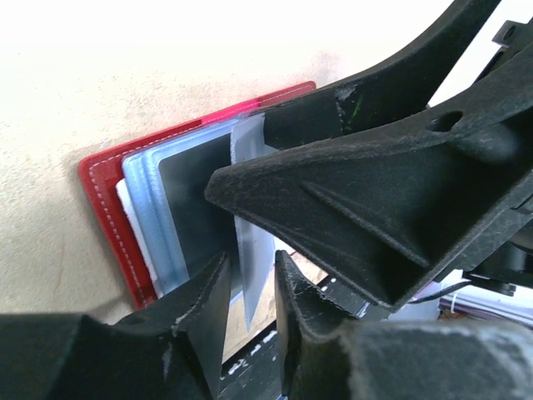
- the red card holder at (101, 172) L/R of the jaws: Left
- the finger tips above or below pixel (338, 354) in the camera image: Above
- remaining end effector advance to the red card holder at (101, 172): 0.2 inches
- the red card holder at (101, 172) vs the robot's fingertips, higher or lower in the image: Higher
